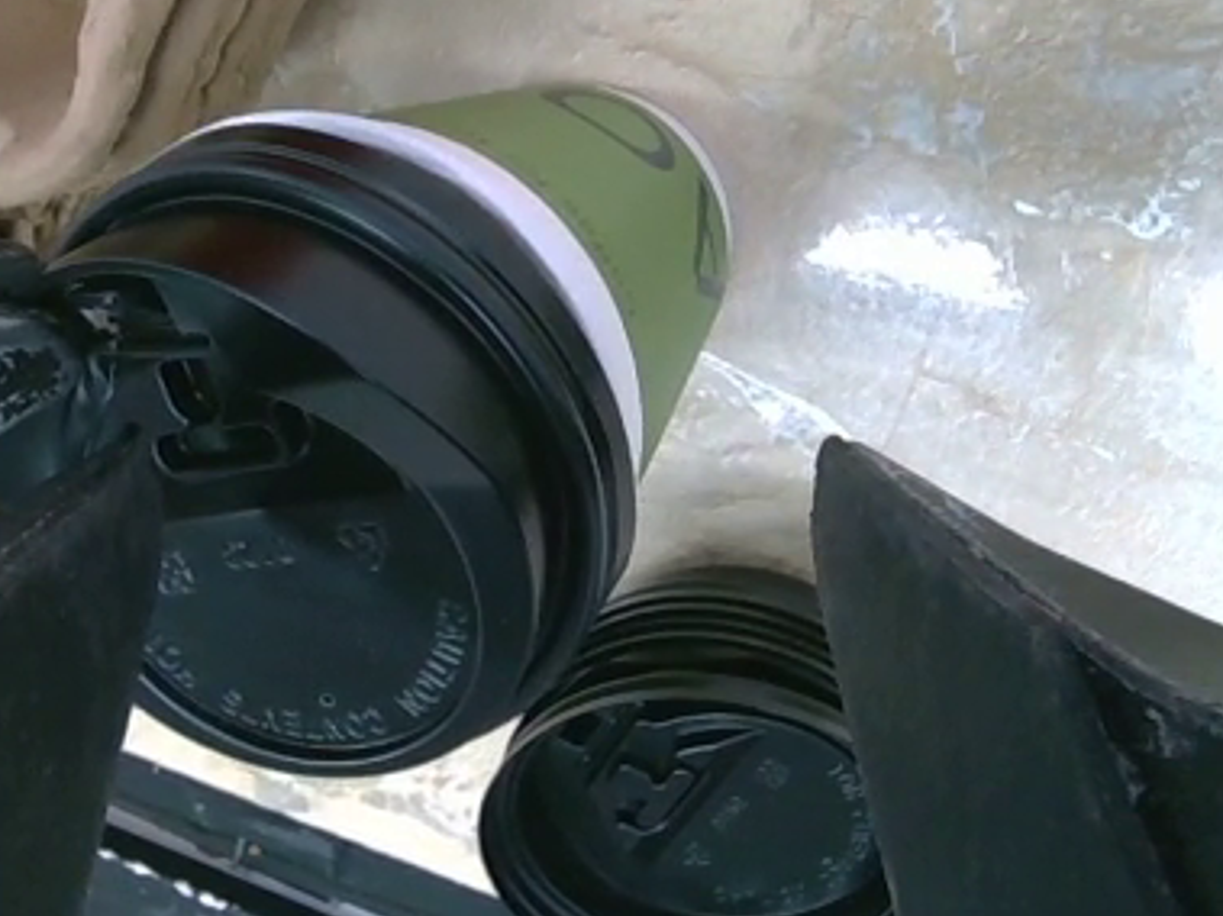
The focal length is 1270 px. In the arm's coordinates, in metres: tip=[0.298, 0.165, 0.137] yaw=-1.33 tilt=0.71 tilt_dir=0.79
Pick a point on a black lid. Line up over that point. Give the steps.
Black lid: at (372, 391)
Spot straight below the gripper: (481, 469)
Error right in the picture ≈ -0.006 m
Error up in the picture ≈ 0.014 m
Picture right, in the arm's axes = (cos(yaw), sin(yaw)) = (cos(-1.33), sin(-1.33)) = (0.238, -0.971)
Picture up, in the arm's axes = (-sin(yaw), cos(yaw)) = (0.971, 0.238)
Move = error right * picture right + error up * picture up = -0.006 * (0.238, -0.971) + 0.014 * (0.971, 0.238) = (0.012, 0.009) m
New position = tip + move = (0.298, 0.165) + (0.012, 0.009) = (0.310, 0.174) m
Distance to move = sqrt(0.012^2 + 0.009^2) = 0.015 m
Lined up before moving (within 0.02 m)? 0.015 < 0.02, so yes
